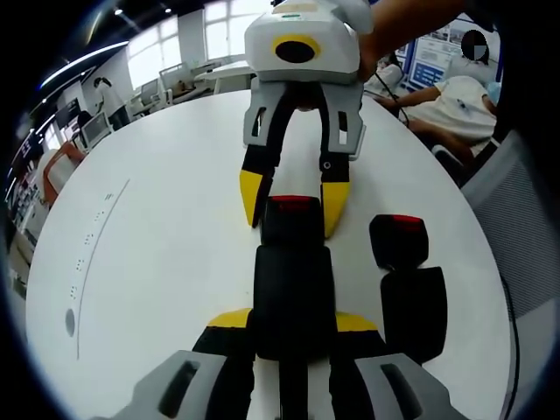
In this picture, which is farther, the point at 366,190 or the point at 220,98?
the point at 220,98

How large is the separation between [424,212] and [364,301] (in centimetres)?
14.3

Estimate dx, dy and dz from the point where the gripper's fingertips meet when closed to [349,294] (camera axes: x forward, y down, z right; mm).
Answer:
(18, -6, 44)

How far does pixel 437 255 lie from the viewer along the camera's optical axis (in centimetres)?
15.0

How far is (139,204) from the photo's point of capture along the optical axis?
18.7cm

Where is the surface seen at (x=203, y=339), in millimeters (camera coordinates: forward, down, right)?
(68, 53, -40)

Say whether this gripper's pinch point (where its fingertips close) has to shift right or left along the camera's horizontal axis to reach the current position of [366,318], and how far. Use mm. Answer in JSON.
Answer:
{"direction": "right", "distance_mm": 56}

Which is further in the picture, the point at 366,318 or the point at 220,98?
the point at 220,98

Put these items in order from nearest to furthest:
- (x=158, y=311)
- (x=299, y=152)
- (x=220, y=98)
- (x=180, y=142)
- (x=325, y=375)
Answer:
(x=325, y=375), (x=158, y=311), (x=299, y=152), (x=180, y=142), (x=220, y=98)

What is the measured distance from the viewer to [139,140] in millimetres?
315

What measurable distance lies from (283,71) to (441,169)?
1.063ft

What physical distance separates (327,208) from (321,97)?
0.315 feet

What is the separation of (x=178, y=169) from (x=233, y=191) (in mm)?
112

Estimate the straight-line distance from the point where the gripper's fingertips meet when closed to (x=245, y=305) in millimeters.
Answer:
38

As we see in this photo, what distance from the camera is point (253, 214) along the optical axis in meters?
0.16

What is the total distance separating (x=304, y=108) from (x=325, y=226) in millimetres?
123

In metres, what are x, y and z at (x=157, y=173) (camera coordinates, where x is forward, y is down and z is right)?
(0.223, -0.081, -0.201)

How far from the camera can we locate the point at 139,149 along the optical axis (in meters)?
0.28

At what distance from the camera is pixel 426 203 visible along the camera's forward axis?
0.19 metres

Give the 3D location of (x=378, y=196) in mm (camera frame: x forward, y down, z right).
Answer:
(195, -35, 103)

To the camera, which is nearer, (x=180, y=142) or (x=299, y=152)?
(x=299, y=152)

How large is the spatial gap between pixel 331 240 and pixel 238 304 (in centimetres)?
9.5

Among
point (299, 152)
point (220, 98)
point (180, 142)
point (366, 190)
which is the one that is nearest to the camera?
point (366, 190)

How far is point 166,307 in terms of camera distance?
0.395 feet

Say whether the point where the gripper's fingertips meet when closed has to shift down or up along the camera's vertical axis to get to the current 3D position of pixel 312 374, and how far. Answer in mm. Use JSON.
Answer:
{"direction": "down", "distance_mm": 43}

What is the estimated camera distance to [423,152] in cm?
27.6

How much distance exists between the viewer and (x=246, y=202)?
0.16 metres
